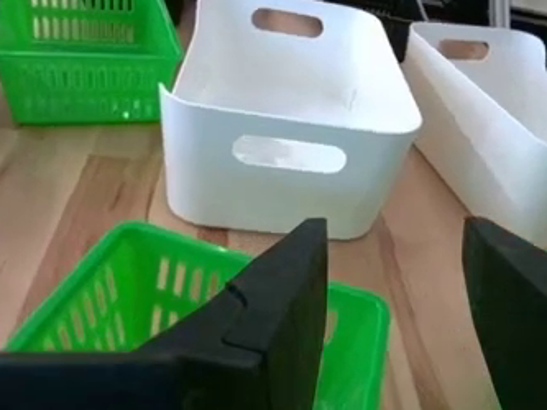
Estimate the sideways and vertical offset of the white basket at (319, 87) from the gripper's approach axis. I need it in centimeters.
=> Left by 4.0cm / down by 4.4cm.
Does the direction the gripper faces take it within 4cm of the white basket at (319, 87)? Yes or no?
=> No.
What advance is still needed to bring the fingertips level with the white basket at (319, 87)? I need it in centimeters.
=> 33.1cm.
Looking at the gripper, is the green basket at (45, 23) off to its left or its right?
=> Left.
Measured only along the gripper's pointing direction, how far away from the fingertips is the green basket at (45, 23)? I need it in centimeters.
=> 34.4cm.
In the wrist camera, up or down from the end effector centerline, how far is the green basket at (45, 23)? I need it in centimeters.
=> Up by 0.7cm.
